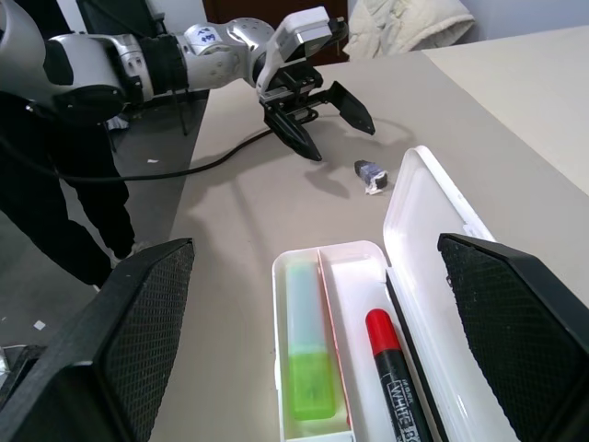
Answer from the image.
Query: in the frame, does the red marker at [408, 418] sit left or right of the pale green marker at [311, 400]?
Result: Right.
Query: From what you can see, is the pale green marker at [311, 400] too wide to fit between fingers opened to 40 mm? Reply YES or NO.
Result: NO.
